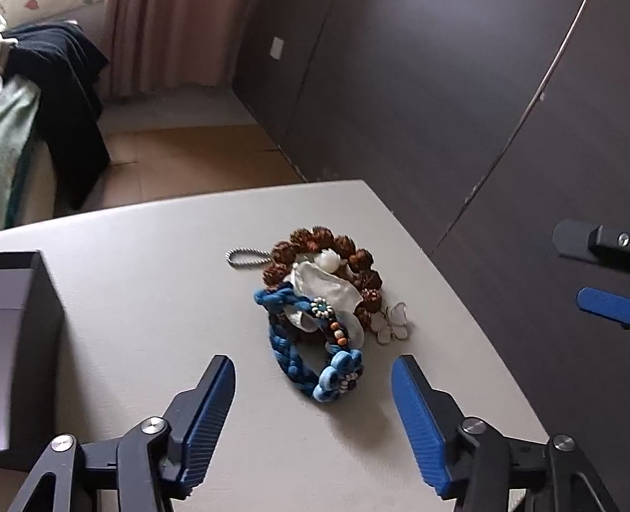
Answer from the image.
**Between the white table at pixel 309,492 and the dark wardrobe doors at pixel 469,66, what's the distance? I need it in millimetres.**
742

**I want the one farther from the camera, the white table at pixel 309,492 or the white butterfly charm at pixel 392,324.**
white butterfly charm

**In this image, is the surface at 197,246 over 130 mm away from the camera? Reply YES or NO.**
YES.

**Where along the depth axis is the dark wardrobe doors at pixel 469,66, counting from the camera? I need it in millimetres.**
549

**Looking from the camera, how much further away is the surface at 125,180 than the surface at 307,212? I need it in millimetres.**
598

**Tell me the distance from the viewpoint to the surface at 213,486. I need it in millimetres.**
140

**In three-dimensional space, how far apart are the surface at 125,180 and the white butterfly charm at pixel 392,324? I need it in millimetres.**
991

